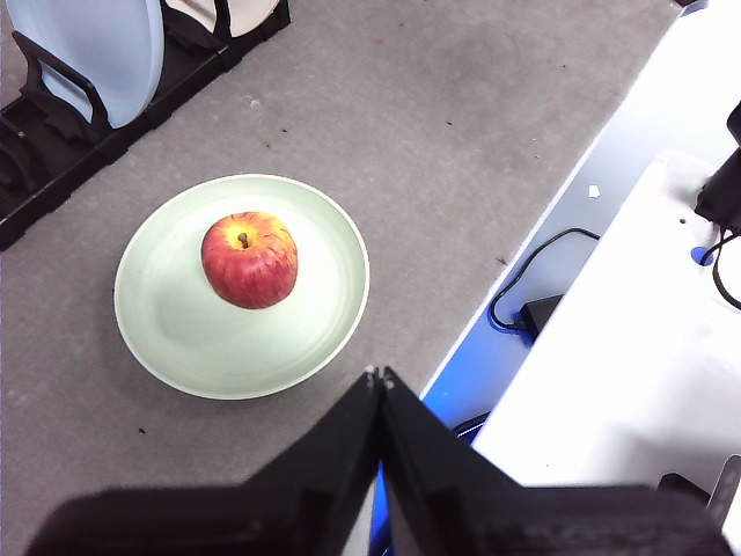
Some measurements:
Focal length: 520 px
Guess how far the apple at (249, 260) is from the lens.
Answer: 39.4 centimeters
Tell me how wide the green plate at (186, 335) is.
Answer: 20.0 centimeters
Tell me how wide the apple at (249, 260) is.
Answer: 7.3 centimeters
The green plate at (186, 335) is how far from the camera?
Answer: 42.6 centimeters
